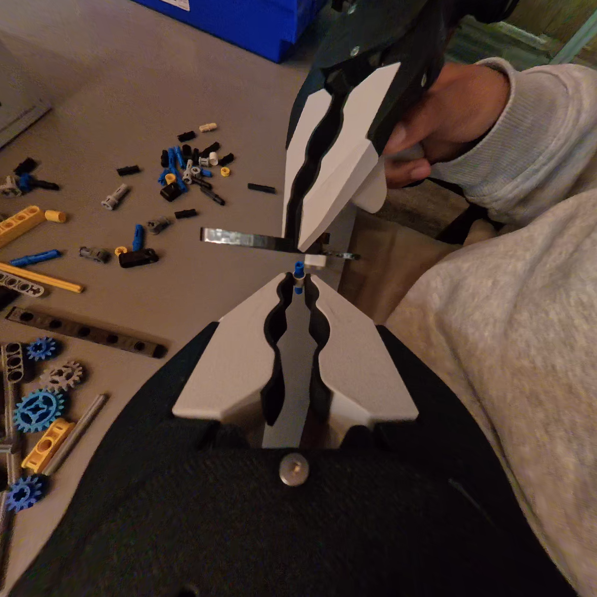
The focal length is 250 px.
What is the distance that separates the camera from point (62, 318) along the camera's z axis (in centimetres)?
14.9

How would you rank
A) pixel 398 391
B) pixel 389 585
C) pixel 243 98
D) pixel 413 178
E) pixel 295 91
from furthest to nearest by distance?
pixel 295 91 > pixel 243 98 > pixel 413 178 > pixel 398 391 > pixel 389 585

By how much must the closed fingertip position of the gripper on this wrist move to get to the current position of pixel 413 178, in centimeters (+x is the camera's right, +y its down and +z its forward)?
(8.6, -7.5, 3.5)

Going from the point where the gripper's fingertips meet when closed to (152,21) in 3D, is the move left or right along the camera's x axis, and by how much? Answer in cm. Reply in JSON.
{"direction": "left", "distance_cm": 17.2}

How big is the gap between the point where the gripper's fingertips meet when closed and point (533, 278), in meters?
0.16

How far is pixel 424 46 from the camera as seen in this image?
0.12m

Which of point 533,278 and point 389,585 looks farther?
point 533,278

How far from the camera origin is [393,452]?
0.186ft

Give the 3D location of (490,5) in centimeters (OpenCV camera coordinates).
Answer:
(101.9, -155.6, 133.1)

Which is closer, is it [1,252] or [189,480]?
[189,480]

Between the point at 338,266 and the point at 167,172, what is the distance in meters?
0.16

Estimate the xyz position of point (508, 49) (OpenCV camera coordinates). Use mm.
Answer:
(2102, -2488, 2507)

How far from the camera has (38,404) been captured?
0.13m

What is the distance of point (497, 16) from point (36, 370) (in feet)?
7.69

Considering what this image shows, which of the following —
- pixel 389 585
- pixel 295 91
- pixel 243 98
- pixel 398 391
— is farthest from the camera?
pixel 295 91

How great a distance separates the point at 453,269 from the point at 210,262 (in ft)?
0.59

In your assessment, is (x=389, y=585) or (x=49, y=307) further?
(x=49, y=307)

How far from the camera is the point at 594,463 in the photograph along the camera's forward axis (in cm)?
10.9

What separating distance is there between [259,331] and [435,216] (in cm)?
149.1

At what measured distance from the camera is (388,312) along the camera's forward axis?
23.5 centimetres

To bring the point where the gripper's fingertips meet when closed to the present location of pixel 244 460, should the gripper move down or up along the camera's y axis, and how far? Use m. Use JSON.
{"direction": "down", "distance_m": 0.048}

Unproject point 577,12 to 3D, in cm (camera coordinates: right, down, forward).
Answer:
(279.6, -287.0, 251.2)

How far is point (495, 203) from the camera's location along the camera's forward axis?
0.24 m

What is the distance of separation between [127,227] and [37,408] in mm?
124

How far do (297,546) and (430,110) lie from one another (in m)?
0.20

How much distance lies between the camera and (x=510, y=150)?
200 millimetres

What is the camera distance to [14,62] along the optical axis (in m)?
0.19
